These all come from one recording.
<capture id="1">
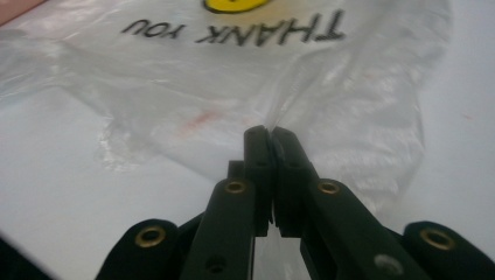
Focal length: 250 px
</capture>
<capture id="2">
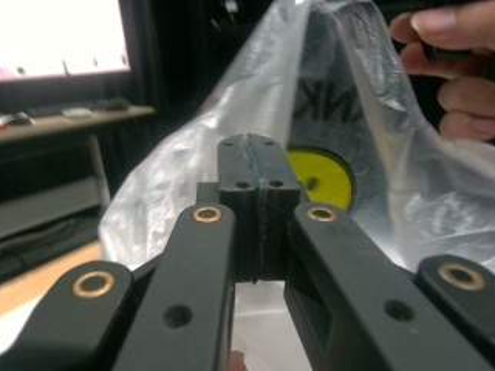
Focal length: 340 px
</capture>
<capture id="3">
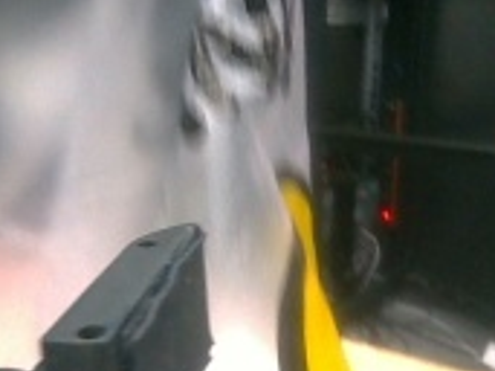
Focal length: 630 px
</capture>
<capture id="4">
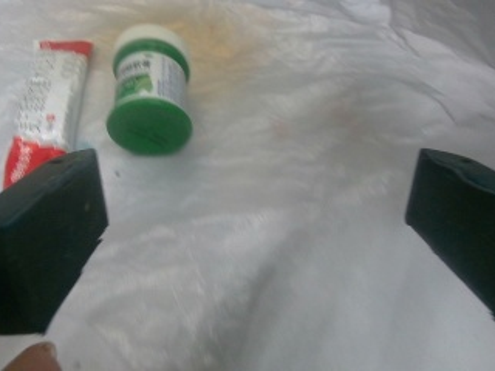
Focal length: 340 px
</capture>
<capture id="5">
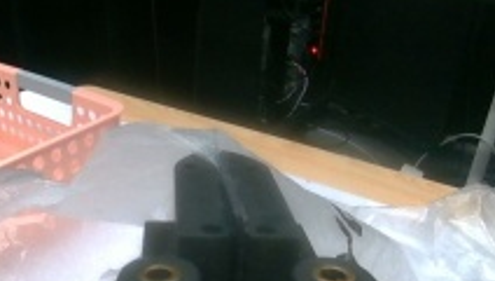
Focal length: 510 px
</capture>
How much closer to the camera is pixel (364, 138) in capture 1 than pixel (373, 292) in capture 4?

2.1 centimetres

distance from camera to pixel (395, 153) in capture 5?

187.4 centimetres

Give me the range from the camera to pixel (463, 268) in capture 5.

35.2 centimetres

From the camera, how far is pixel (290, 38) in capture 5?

192.9 centimetres

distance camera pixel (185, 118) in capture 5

60.4 centimetres

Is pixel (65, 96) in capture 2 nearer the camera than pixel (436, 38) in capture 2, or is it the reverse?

Pixel (436, 38) in capture 2

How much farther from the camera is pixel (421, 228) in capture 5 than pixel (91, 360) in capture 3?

31.7 centimetres

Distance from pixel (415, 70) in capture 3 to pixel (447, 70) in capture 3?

10.7 centimetres

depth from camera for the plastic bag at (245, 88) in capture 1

18.1 centimetres

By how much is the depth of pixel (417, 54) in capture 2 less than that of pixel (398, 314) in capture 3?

177.4 centimetres

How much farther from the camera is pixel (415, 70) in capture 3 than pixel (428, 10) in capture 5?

30.6 centimetres

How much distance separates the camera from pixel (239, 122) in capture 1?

16.6 centimetres

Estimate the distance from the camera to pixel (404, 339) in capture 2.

4.9 centimetres

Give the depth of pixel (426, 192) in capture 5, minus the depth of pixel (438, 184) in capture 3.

-148.6 centimetres

